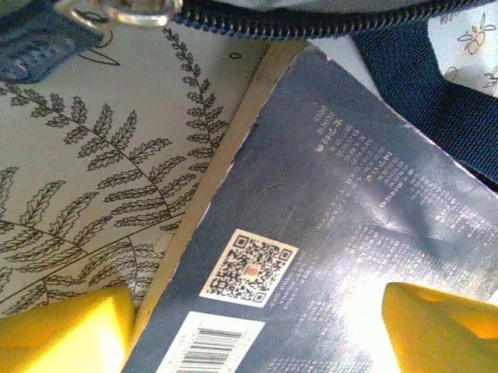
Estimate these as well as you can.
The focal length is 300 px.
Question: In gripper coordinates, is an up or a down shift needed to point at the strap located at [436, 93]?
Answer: Up

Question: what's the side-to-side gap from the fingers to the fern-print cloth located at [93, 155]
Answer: Left: 1.6 inches

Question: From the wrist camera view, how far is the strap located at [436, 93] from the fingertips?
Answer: Approximately 3.8 inches

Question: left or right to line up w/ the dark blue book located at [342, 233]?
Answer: Right

